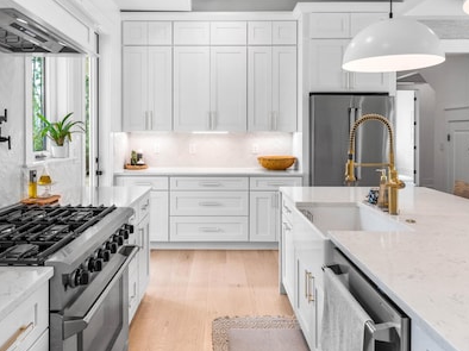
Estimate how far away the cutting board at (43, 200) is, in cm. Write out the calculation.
Edge pixels: (20, 202), (60, 197)
Actual span ≈ 23.7 cm
Apparent span = √((60 − 20)² + (202 − 197)²) = 40 px
Focal length ≈ 410 px
Distance from the camera = focal length × actual span ÷ apparent span = 410 × 23.7 ÷ 40 = 242.9 cm
